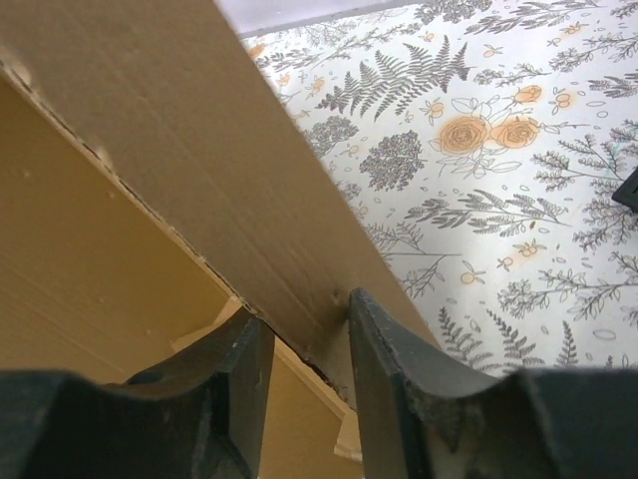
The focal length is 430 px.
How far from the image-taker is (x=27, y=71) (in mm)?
75

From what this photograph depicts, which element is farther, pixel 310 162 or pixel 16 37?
pixel 310 162

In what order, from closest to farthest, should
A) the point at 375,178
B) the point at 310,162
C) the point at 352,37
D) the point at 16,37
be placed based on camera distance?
the point at 16,37, the point at 310,162, the point at 375,178, the point at 352,37

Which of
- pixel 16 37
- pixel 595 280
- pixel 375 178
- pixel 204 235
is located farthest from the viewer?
pixel 375 178

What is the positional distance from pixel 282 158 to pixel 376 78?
13.87 inches

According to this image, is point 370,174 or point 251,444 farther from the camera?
point 370,174

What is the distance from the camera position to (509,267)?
0.923 feet

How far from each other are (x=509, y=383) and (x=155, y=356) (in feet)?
0.866

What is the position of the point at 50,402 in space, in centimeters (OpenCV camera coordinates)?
(-2.1, 1.3, 3.3)

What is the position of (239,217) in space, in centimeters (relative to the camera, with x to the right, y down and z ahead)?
(-2.1, -0.6, 11.2)

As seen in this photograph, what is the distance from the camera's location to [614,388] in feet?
0.107

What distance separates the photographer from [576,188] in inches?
11.25

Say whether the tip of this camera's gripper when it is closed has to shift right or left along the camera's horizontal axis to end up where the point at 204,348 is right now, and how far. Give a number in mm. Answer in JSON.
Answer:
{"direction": "left", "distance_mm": 21}

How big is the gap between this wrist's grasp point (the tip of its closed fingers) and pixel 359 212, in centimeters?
22.3

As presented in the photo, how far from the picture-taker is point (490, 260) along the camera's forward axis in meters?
0.290

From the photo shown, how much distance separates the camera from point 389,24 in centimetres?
47.2

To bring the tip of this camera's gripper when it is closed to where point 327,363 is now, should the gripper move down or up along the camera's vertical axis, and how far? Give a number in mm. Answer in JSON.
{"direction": "down", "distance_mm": 21}

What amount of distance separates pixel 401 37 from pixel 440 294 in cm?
29.4

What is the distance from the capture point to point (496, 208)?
0.306 metres

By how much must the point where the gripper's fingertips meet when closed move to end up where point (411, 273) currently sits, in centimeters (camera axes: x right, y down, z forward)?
(6.9, 0.5, 16.4)

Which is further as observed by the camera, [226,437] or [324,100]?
[324,100]

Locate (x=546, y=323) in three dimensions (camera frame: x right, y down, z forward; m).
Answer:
(0.135, 0.050, 0.255)

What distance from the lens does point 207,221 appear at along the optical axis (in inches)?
4.14

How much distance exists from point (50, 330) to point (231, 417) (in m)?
0.188

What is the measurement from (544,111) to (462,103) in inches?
2.64

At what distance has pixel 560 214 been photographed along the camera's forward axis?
28.3 centimetres
